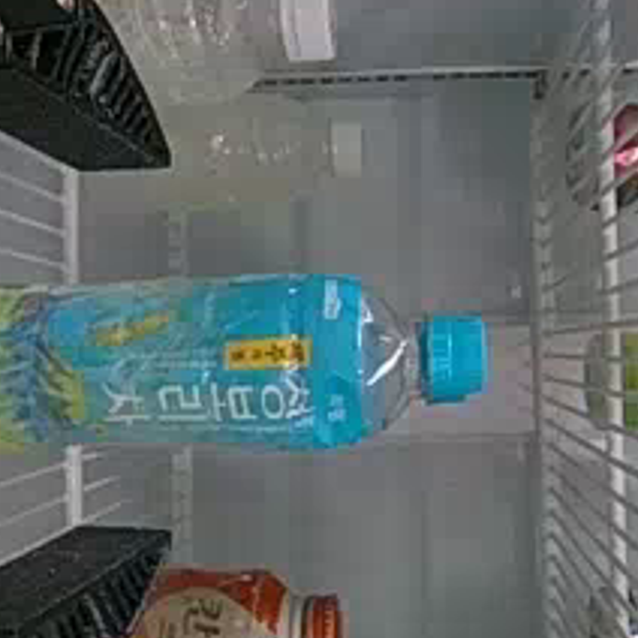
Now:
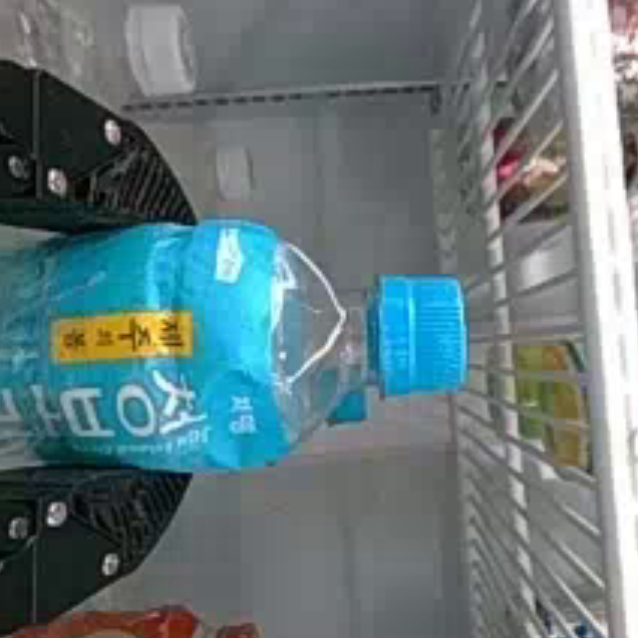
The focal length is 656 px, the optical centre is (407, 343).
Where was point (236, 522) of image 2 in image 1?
[315, 496]
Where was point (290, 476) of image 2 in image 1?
[371, 456]
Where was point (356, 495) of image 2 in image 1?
[435, 479]
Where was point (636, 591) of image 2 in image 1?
out of view
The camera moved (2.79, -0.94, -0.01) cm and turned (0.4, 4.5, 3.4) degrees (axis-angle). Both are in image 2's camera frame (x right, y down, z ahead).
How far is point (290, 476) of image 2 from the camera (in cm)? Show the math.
In image 1: (371, 456)
Lens distortion: small
Corrected for the turn = (371, 456) rotated by (-0.4, -4.5, -3.4) degrees = (326, 465)
Shift in x = 326 - 290 = 36 px
Pixels from centre = 326 - 407 = -81 px
Depth = (focal length × move right - pixels from centre × move ahead) / shift = (656 × 2.79 - (-81) × (-0.01)) / 36 = (1830.24 - 0.81) / 36 = 1829.43 / 36 = 50.8 cm
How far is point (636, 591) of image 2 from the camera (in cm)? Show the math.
In image 1: out of view, so can't triangulate
Depth by eye ≈ 17.9 cm
